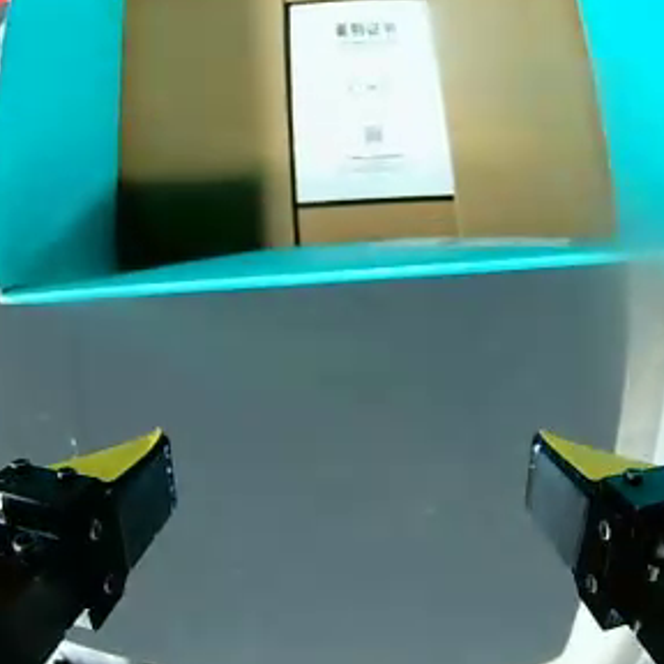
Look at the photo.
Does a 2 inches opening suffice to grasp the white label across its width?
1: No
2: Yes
1
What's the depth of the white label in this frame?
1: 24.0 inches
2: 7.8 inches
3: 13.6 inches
3
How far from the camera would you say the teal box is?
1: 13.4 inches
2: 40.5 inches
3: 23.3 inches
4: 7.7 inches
4
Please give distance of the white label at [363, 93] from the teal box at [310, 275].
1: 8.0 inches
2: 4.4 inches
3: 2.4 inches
1
